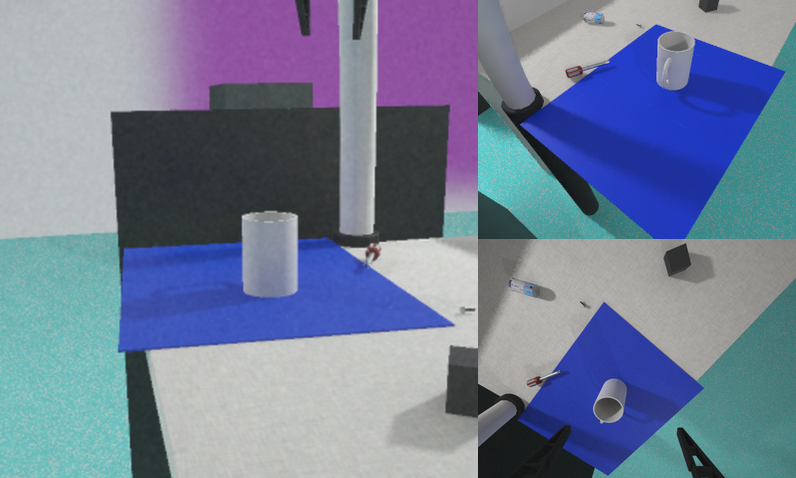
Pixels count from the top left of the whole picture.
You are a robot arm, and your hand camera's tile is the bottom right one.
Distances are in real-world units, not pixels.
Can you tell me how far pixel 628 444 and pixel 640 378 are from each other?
27.3cm

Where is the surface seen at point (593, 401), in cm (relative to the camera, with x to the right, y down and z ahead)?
(-15.1, 14.7, 53.3)

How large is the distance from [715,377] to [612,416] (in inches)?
46.14

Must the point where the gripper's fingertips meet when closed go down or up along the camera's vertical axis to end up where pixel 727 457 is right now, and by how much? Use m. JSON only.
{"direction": "down", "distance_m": 0.951}

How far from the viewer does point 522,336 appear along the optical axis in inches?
18.67

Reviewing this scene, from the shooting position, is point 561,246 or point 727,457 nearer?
point 561,246

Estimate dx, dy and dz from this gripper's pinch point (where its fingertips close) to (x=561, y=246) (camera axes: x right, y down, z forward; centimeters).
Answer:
(-18.3, -35.5, 25.8)

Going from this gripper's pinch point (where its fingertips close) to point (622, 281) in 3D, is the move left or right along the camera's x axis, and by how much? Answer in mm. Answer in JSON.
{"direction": "left", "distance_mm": 28}

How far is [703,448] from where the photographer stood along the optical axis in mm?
1572

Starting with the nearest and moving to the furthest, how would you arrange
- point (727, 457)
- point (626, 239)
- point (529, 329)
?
1. point (626, 239)
2. point (529, 329)
3. point (727, 457)

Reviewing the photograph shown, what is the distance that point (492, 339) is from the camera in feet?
1.57

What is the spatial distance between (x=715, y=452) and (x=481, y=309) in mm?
2016

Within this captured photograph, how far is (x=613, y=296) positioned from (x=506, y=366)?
16.37 inches

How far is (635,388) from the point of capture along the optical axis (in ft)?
1.69

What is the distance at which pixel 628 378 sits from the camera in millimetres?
506

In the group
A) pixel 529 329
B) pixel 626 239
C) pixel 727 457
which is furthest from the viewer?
pixel 727 457

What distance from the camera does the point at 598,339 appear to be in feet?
1.54

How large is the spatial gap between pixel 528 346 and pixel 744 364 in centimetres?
149.2

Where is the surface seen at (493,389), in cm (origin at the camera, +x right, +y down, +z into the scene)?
(-48.8, 10.4, 53.0)

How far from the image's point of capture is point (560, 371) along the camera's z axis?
0.49 metres

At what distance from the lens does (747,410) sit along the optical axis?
1.43m

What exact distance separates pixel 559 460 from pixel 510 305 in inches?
27.86

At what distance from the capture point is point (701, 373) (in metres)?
0.50

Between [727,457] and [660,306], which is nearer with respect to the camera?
[660,306]

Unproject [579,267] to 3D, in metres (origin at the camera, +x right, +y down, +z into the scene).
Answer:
(-0.153, -0.244, 0.415)

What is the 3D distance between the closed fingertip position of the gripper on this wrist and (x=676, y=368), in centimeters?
37.5
